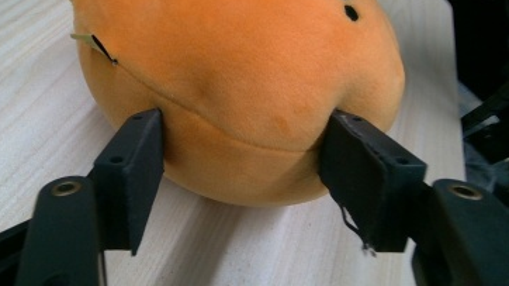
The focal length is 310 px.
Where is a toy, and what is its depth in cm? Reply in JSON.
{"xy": [235, 54], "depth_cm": 9.7}
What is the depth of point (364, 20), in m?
0.094
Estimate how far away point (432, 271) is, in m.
0.063
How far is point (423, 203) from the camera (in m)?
0.067
